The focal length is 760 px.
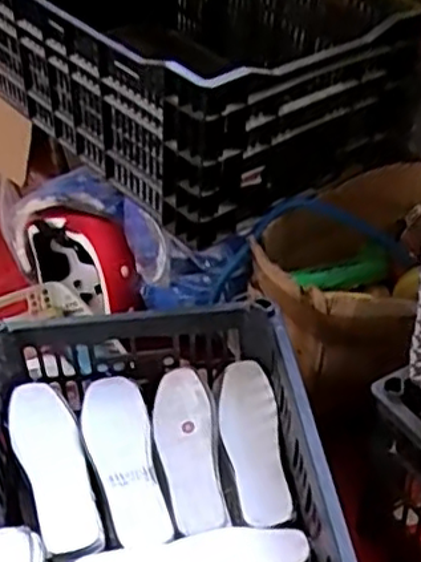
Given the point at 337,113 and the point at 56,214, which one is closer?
the point at 337,113

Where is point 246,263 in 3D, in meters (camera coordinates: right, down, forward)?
(0.049, -0.023, 1.039)

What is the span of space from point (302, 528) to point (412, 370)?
0.19 m

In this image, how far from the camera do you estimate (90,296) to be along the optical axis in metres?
1.31

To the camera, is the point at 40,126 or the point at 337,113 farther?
the point at 40,126

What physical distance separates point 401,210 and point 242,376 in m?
0.41

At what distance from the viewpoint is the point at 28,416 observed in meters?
0.86

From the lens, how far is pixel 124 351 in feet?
2.93

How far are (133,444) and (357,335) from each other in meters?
0.30

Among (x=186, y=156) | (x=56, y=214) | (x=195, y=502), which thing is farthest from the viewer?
(x=56, y=214)

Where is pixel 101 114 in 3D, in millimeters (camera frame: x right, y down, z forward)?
(-142, -217, 1008)

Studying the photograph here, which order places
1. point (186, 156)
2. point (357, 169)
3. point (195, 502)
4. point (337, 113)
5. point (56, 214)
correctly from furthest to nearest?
point (56, 214) > point (357, 169) > point (337, 113) > point (186, 156) > point (195, 502)

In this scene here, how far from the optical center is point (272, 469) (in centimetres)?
80.0

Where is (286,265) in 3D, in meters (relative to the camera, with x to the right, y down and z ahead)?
(0.106, -0.022, 1.059)

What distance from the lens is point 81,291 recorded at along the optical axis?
130.7 centimetres

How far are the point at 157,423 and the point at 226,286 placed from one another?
0.829 ft

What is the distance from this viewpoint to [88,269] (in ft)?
4.15

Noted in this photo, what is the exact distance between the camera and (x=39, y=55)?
44.78 inches

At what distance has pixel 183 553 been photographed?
717mm

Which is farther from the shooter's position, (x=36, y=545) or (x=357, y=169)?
(x=357, y=169)

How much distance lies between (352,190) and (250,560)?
22.58 inches

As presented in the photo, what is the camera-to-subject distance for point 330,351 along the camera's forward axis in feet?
3.03

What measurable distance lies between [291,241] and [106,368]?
1.033 feet
